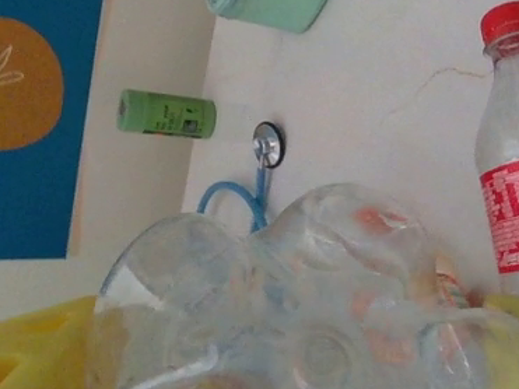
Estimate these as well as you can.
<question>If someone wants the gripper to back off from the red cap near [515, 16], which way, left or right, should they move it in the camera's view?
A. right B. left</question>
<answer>B</answer>
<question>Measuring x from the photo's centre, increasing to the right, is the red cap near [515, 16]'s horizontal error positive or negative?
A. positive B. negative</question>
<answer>A</answer>
